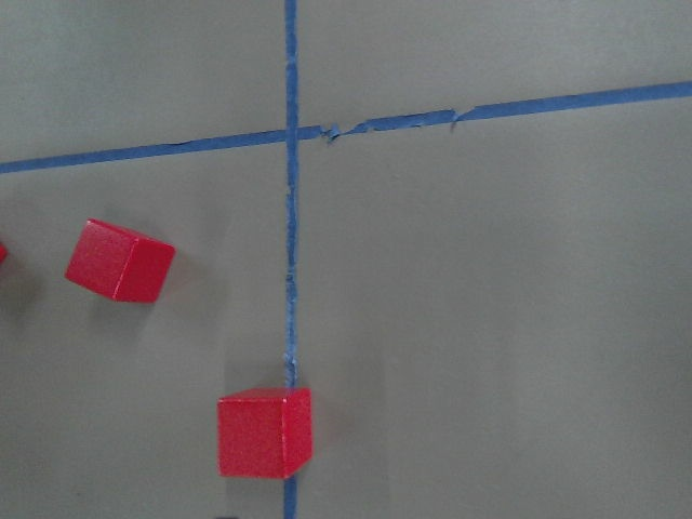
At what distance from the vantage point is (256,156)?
398mm

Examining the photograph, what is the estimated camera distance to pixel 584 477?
1.038 ft

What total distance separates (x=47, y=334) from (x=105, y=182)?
0.141m

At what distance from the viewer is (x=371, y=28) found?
1.268ft

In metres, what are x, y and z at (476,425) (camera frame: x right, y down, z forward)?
(0.087, 0.113, 0.336)

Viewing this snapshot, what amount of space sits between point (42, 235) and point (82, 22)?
19.9 centimetres

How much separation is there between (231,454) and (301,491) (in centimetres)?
7.0

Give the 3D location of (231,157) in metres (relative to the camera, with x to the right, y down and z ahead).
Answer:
(-0.093, -0.081, 0.404)

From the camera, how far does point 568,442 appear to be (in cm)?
32.1

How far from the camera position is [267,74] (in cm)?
40.5

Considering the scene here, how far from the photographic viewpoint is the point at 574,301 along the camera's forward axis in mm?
329

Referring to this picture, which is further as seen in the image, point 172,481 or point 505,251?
point 172,481

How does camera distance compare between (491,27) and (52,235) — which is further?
(52,235)

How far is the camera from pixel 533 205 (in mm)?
342

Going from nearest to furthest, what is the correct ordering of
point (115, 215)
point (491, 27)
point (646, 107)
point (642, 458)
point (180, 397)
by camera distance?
point (642, 458) → point (646, 107) → point (491, 27) → point (180, 397) → point (115, 215)

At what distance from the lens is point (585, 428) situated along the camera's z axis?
0.319 meters

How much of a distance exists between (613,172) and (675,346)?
0.118 metres

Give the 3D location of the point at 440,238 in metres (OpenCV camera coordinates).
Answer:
(0.066, -0.014, 0.356)

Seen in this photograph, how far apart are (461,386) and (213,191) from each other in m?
0.242

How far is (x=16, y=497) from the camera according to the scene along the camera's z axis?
1.374 feet

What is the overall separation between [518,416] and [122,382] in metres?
0.305

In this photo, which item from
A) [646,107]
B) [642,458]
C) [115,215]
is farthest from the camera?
[115,215]

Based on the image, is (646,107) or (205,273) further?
(205,273)
